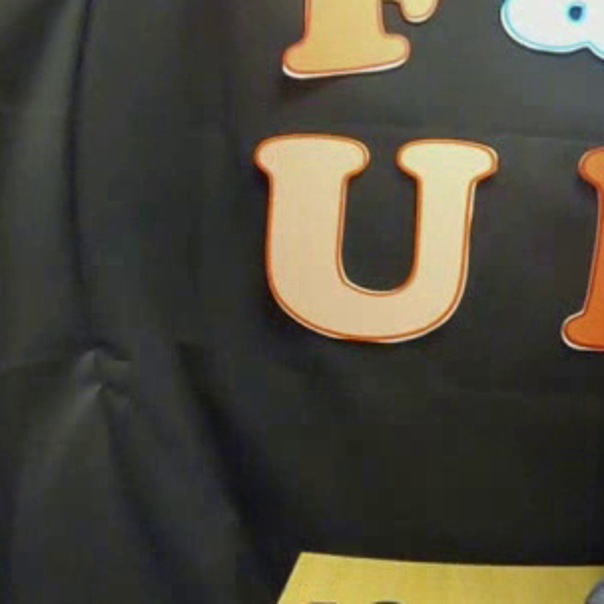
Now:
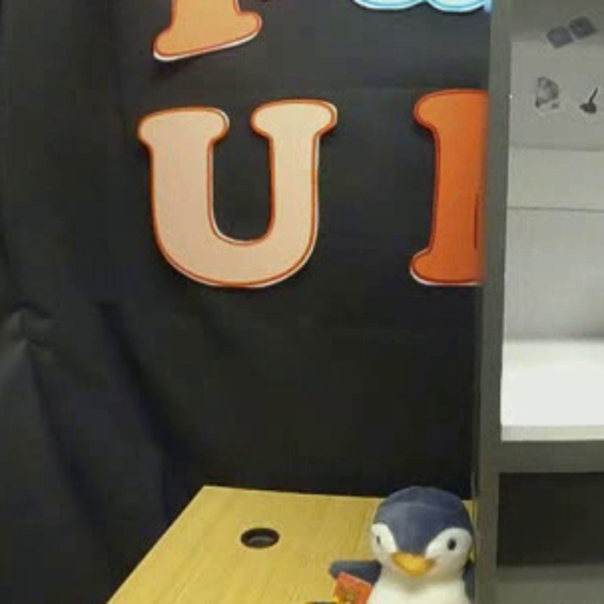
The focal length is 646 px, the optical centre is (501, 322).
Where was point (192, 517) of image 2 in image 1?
[299, 588]
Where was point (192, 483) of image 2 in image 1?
[285, 549]
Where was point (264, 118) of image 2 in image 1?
[412, 156]
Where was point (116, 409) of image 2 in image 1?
[201, 466]
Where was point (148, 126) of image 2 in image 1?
[270, 151]
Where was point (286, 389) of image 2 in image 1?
[409, 452]
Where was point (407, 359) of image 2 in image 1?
[555, 428]
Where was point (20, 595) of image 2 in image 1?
out of view
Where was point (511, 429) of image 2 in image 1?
out of view
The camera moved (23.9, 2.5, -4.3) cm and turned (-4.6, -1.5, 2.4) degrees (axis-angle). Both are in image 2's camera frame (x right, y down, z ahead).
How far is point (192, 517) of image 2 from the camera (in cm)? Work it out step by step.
Same point in image 1: (299, 588)
Lens distortion: too large to triangulate
Estimated depth ~ 89.6 cm
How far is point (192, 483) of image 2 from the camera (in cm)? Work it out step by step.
Same point in image 1: (285, 549)
Lens distortion: too large to triangulate
Estimated depth ~ 103.0 cm
